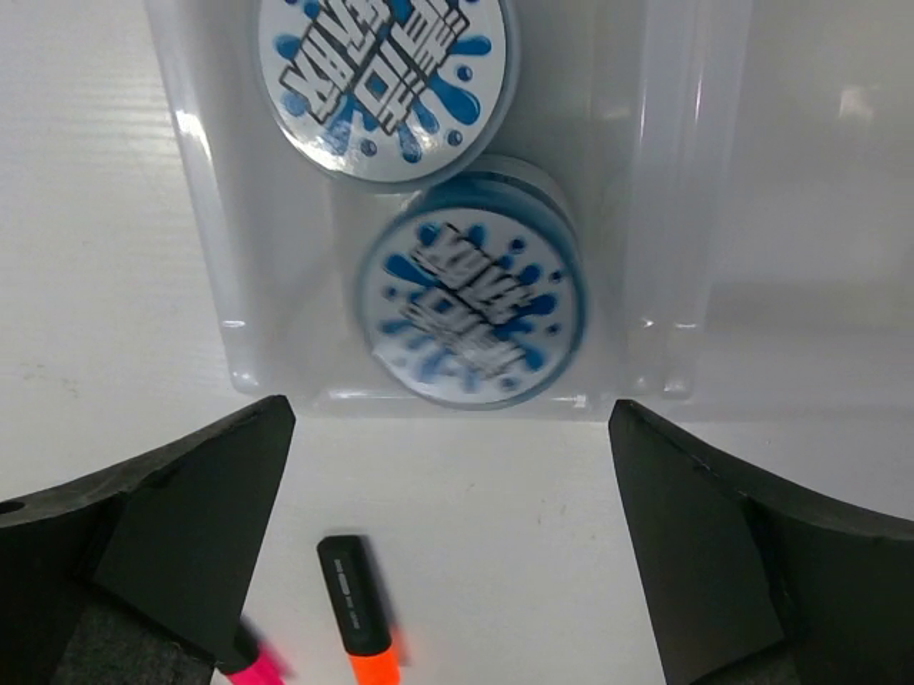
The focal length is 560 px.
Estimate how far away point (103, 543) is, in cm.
7.6
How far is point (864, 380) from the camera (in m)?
0.230
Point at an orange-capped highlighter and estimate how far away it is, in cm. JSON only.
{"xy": [360, 620], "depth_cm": 29.6}
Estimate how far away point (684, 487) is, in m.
0.097
